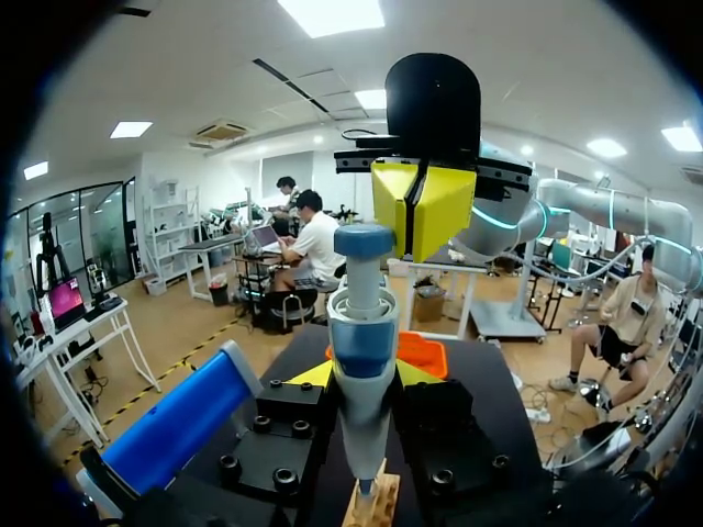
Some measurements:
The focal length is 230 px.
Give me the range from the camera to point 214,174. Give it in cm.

435 cm.

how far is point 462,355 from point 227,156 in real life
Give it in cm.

608 cm.

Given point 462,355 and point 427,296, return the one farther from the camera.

Point 427,296.

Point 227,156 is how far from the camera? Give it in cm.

447 cm.

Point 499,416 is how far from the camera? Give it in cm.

40 cm.

